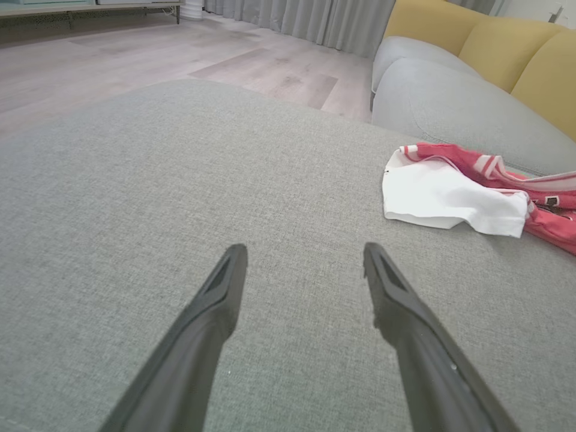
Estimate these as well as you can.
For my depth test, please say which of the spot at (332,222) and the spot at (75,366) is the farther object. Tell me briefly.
The spot at (332,222).

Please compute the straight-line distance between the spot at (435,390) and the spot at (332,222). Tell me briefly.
It comes to 17 centimetres.

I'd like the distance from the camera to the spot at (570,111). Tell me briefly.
Close to 93 centimetres.

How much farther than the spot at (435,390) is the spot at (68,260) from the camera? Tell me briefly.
by 12 centimetres

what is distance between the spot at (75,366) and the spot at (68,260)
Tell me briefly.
Estimated: 6 centimetres.

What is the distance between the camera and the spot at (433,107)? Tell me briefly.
I'd say 70 centimetres.

